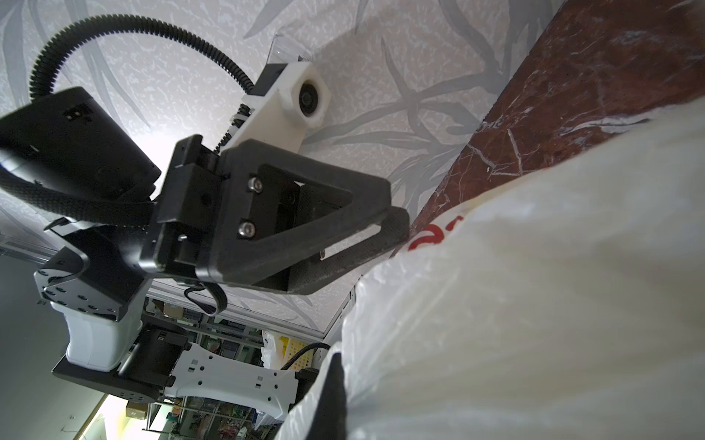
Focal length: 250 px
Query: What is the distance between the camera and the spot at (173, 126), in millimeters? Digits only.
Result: 523
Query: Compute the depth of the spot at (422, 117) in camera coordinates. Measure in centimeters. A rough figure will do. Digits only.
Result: 51
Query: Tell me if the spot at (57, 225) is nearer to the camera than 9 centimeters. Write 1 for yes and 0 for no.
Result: 0
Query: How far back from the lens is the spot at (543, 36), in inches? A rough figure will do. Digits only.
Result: 15
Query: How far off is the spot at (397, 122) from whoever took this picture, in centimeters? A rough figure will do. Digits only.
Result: 52
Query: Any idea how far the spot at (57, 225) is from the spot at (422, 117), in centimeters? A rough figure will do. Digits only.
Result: 54
